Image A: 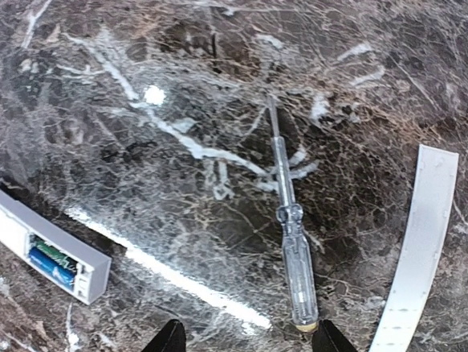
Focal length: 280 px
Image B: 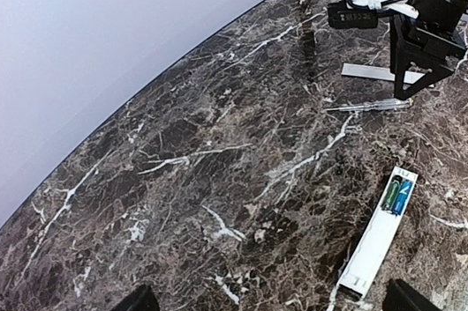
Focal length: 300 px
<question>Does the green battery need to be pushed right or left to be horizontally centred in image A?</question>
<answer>right</answer>
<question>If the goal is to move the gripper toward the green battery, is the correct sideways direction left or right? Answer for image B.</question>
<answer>right</answer>
